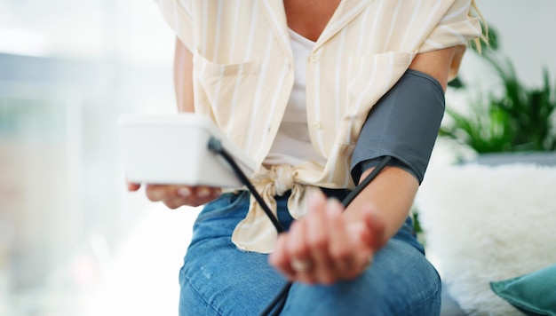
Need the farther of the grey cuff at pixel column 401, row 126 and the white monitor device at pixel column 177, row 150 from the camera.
grey cuff

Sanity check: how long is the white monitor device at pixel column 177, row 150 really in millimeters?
133

